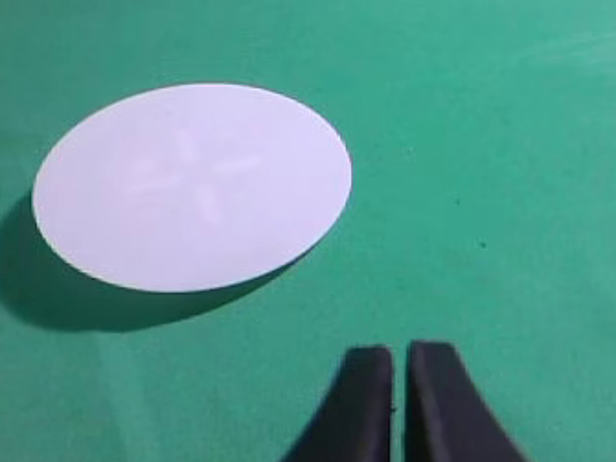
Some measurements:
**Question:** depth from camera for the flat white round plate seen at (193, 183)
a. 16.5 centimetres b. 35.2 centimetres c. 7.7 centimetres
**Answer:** b

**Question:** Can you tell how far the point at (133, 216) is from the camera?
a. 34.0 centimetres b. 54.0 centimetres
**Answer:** a

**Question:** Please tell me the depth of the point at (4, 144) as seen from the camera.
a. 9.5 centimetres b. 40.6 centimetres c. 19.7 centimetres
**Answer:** b

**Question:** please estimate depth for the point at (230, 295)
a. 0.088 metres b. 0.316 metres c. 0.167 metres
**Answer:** b

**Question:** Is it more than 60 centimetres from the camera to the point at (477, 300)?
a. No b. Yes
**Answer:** a

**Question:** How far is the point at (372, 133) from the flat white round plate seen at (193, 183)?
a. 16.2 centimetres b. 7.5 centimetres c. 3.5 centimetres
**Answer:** b

